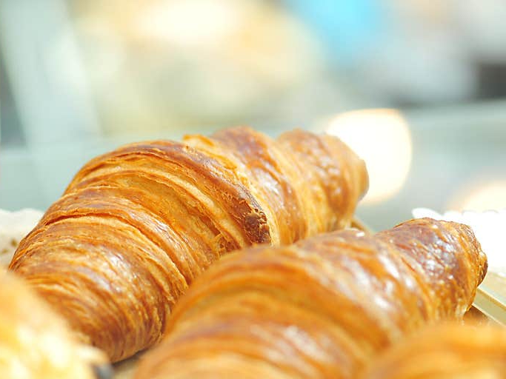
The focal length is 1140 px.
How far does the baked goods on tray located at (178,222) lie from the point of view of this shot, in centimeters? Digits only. 39.5
